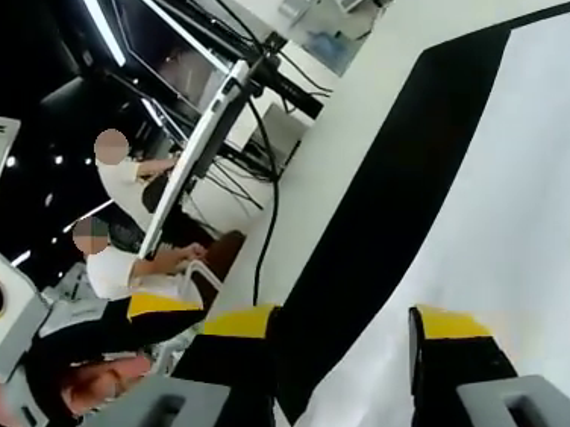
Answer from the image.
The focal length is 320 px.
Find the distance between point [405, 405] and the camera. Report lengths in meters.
0.108 meters.

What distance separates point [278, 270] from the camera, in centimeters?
28.7 centimeters.

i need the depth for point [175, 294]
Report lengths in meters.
1.297 meters.

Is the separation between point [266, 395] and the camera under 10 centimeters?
Yes.

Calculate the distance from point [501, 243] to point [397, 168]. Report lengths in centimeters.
10.5 centimeters.

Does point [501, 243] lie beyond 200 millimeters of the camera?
No.

